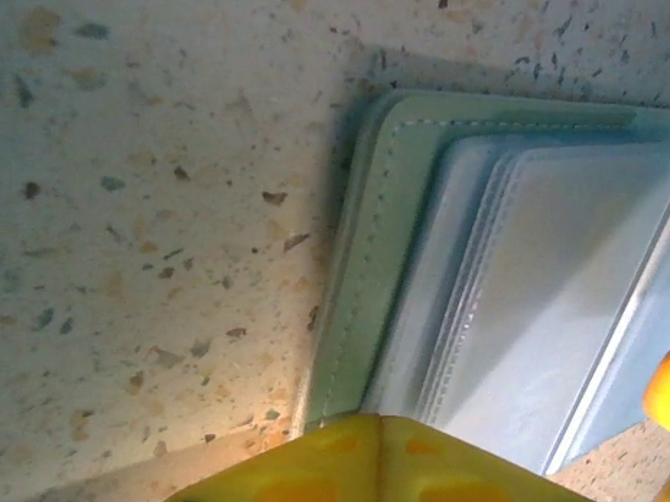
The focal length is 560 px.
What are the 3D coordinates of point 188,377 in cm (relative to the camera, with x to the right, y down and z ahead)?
(-1.9, 1.7, 7.6)

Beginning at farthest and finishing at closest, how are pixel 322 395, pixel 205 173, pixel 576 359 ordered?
pixel 576 359 > pixel 322 395 > pixel 205 173

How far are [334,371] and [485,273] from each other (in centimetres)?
2.7

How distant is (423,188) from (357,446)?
3.7 cm

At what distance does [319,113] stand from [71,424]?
4.8cm

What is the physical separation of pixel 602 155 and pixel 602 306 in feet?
0.132

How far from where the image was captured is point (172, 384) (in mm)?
75

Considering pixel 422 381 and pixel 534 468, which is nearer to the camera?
pixel 422 381

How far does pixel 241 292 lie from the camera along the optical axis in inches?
2.90

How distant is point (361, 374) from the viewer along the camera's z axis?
0.087 metres

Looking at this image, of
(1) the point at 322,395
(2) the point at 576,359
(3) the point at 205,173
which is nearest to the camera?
(3) the point at 205,173

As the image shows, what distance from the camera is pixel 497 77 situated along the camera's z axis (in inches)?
3.13

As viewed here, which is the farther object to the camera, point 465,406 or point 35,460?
point 465,406

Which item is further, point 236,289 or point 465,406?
point 465,406

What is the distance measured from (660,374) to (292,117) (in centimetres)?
8.0

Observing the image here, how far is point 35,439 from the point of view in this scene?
0.222 feet

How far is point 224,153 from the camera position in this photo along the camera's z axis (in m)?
0.063

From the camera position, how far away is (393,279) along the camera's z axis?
8.0 cm

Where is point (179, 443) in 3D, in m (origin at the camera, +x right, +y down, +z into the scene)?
(-0.022, 0.027, 0.081)

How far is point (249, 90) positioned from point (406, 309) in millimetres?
39

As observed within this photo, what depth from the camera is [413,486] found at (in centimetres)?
6.8

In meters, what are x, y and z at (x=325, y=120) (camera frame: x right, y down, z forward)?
(-0.001, -0.016, 0.068)

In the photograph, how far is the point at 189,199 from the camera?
6.3 centimetres
